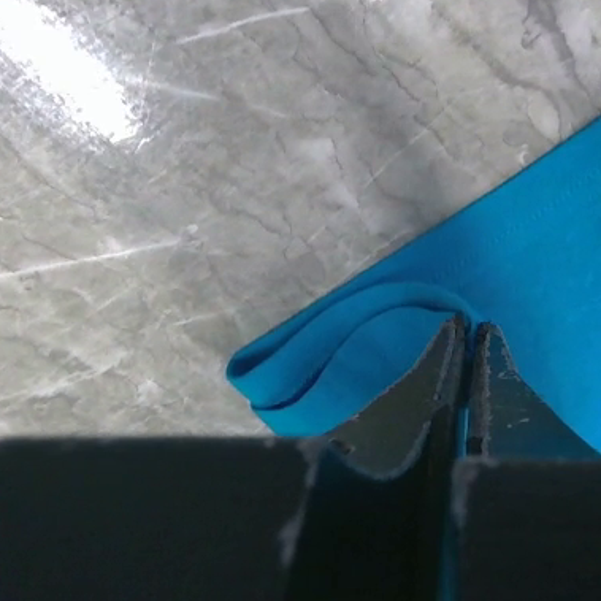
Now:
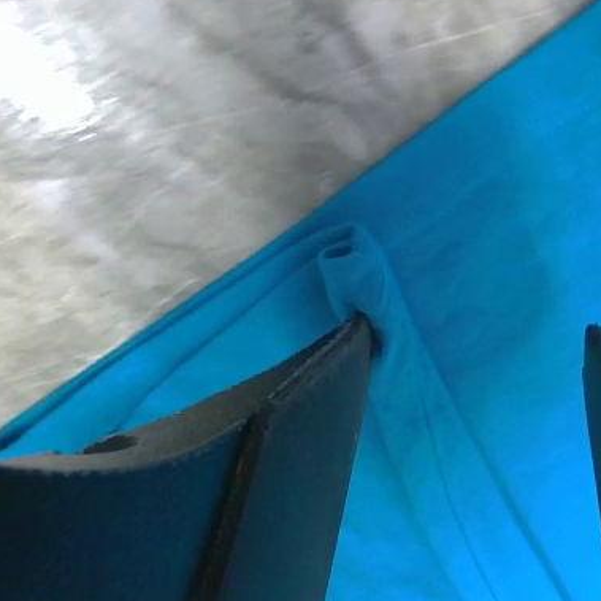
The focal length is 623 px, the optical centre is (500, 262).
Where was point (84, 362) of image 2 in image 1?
[314, 294]
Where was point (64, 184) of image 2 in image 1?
[331, 143]
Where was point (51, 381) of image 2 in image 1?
[285, 308]
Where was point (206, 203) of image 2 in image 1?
[430, 165]
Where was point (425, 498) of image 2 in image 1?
hidden
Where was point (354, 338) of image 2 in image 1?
on the gripper
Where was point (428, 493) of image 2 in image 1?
hidden
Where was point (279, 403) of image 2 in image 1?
on the gripper
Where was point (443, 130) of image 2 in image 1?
out of view
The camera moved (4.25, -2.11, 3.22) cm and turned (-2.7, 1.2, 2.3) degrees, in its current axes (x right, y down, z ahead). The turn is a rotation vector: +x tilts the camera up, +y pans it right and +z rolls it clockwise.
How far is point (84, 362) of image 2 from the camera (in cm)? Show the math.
Same point in image 1: (314, 294)
Lens distortion: small
With the camera's turn undone = (314, 294) rotated by (2.7, -1.2, -2.3) degrees = (301, 272)
Parallax in x = 301 - 84 = 217 px
Pixels from centre = 301 - 500 = -199 px
Depth = (focal length * move right - pixels from centre * move ahead) / parallax = (623 * 4.25 - (-199) * 3.22) / 217 = (2647.75 - (-640.78)) / 217 = 3288.53 / 217 = 15.2 cm
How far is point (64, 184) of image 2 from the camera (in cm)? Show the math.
Same point in image 1: (331, 143)
Lens distortion: too large to triangulate
Depth ≈ 12.9 cm
